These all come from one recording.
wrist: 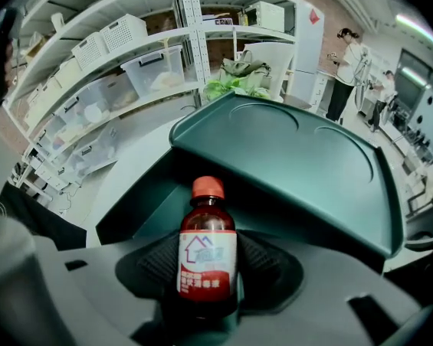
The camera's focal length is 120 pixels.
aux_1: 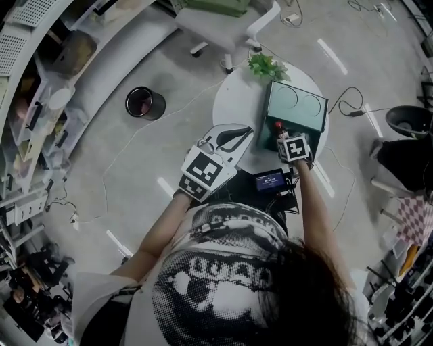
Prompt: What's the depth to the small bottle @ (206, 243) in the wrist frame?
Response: 7.1 cm

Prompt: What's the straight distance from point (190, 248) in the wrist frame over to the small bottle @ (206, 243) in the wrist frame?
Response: 1.3 cm

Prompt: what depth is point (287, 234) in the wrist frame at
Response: 10.7 cm

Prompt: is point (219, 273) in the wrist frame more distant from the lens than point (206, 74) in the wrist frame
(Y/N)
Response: N

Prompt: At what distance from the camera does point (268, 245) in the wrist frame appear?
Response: 6.2 cm

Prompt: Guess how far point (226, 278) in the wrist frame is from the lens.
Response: 6.4 cm

